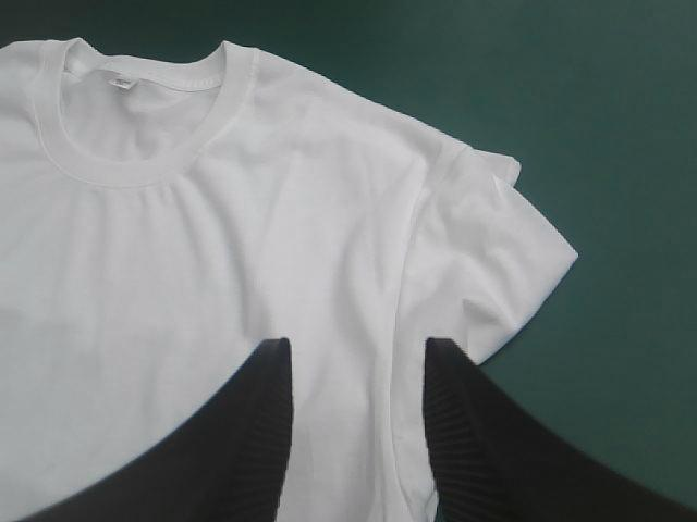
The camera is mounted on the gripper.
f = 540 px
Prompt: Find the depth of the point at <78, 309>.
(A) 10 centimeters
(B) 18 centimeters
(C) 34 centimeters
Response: (C) 34 centimeters

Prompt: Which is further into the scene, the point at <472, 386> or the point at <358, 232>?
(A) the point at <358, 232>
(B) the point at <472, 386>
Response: (A) the point at <358, 232>

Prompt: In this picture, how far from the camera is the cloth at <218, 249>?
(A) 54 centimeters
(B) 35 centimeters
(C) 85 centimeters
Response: (B) 35 centimeters

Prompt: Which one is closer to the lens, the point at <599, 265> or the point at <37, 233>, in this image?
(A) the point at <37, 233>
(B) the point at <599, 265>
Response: (B) the point at <599, 265>

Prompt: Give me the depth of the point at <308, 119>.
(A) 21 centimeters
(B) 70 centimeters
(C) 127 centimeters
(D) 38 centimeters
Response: (D) 38 centimeters

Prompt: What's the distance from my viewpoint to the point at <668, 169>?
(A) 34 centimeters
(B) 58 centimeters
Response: (A) 34 centimeters

